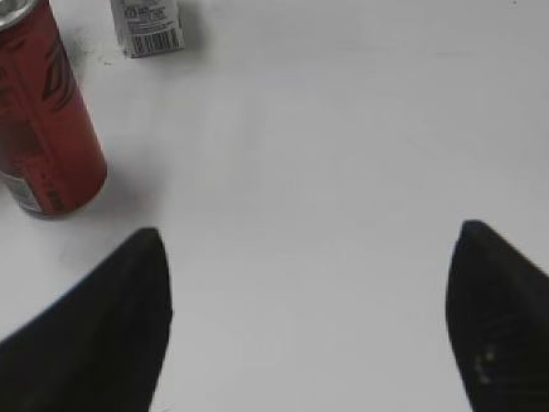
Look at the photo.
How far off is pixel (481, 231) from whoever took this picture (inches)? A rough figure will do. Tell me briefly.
Roughly 4 inches from the viewpoint.
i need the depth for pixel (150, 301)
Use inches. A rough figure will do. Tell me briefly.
Close to 4 inches.
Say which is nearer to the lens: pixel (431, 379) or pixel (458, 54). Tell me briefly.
Pixel (431, 379) is closest.
